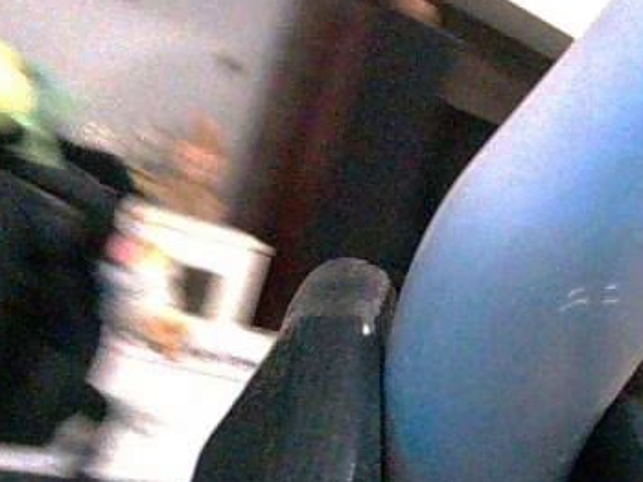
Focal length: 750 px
> Which is the closer of the two, the point at column 34, row 126 or the point at column 636, row 234?
The point at column 636, row 234.
> Calculate the distance from the point at column 629, row 56 to the point at column 581, row 378.
0.026 meters.
> what depth is the point at column 629, row 56 at
0.058 meters.
> What depth does the camera see the point at column 404, row 479 at?
0.066 meters.
> What's the depth to the point at column 581, row 378?
0.060 meters.
